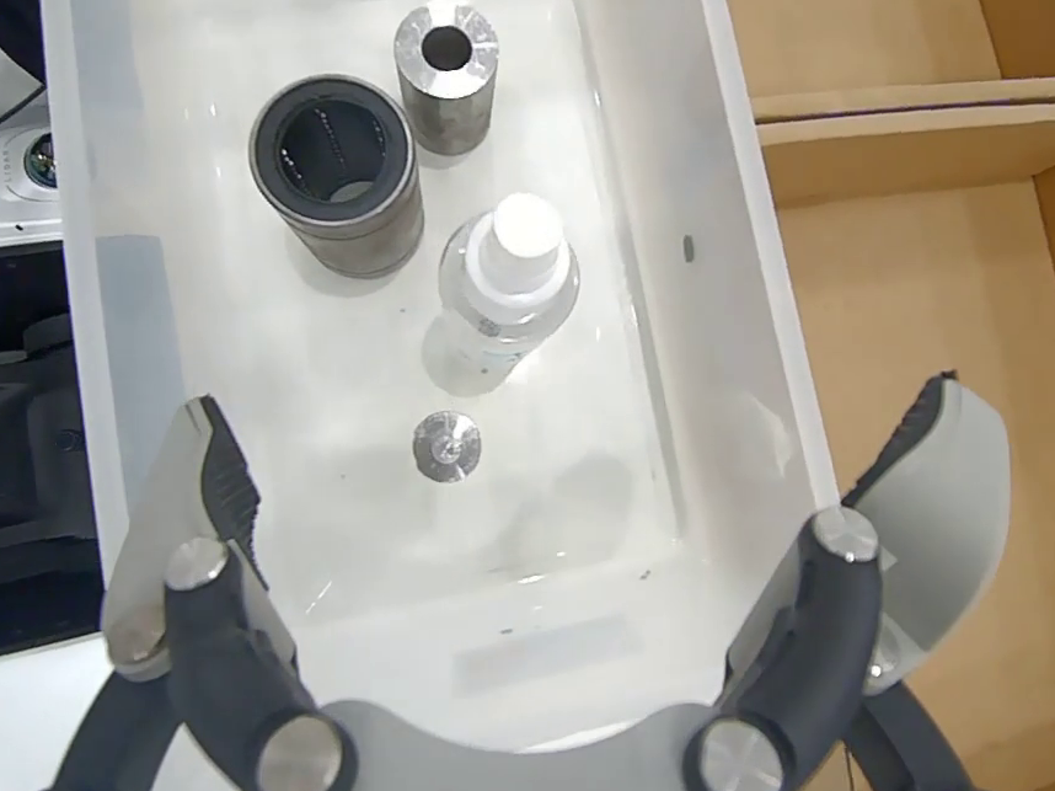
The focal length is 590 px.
Input: For my depth test, please say which of the small white bottle at [509, 268] and the silver cylinder at [444, 47] is the farther object.
Output: The silver cylinder is farther.
Input: Check the length of the silver cylinder at [444, 47].
Output: 5.7 cm end to end.
Input: How wide does the silver cylinder at [444, 47] measure?
Output: Roughly 3.6 cm.
